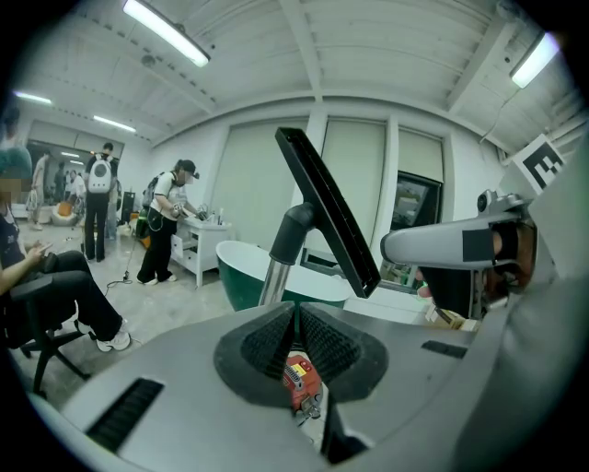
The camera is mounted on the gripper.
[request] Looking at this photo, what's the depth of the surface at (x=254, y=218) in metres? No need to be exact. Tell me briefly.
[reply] Approximately 1.9 m.
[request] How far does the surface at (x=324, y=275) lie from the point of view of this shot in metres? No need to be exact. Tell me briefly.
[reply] Approximately 1.4 m.
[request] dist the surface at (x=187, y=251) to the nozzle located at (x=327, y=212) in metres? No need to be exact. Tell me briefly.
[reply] Roughly 2.0 m.
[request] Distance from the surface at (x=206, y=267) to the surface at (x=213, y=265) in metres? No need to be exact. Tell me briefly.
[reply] Around 0.1 m.
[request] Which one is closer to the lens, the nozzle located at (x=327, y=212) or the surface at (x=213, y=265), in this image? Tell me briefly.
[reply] Looks like the nozzle located at (x=327, y=212).
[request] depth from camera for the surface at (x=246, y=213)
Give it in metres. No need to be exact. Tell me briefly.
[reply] Roughly 1.9 m.
